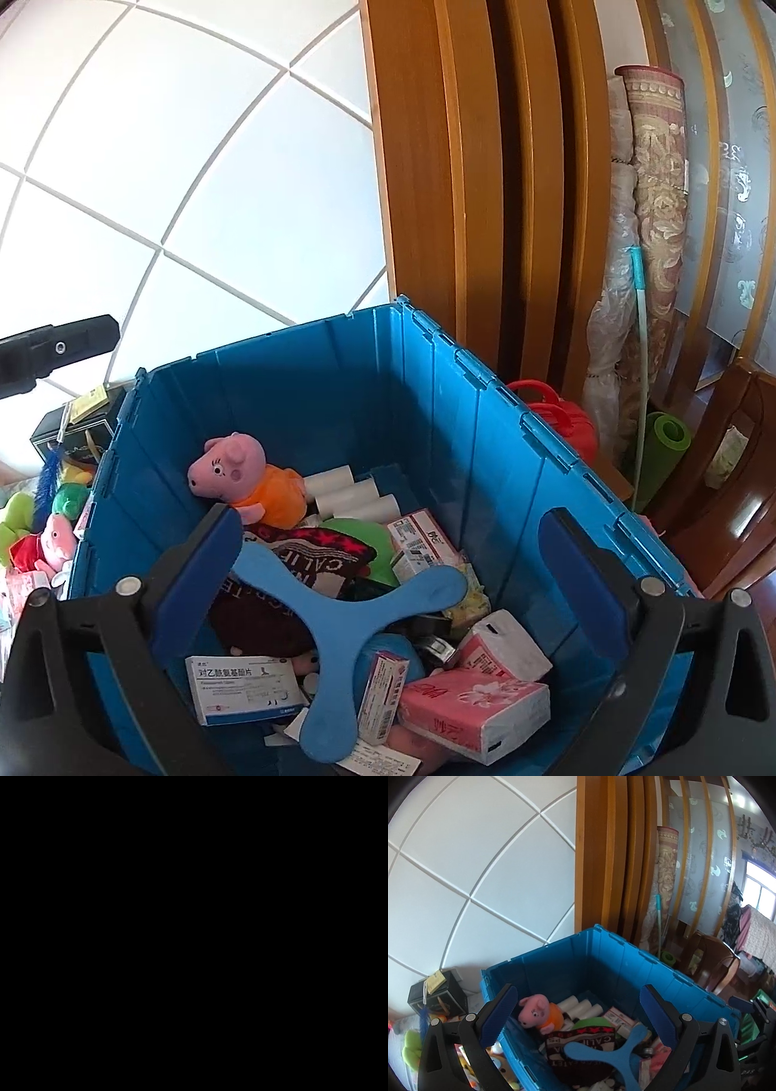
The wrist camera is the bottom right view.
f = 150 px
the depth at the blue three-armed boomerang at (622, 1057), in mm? Roughly 300 millimetres.
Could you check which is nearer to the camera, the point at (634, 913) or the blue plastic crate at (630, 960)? The blue plastic crate at (630, 960).
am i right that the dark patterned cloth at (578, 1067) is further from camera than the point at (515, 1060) Yes.
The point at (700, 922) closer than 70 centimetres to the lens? No.
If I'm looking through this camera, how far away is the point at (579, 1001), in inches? Roughly 23.4 inches.
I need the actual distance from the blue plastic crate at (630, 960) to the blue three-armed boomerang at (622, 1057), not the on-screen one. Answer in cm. Roughly 28.9 centimetres.
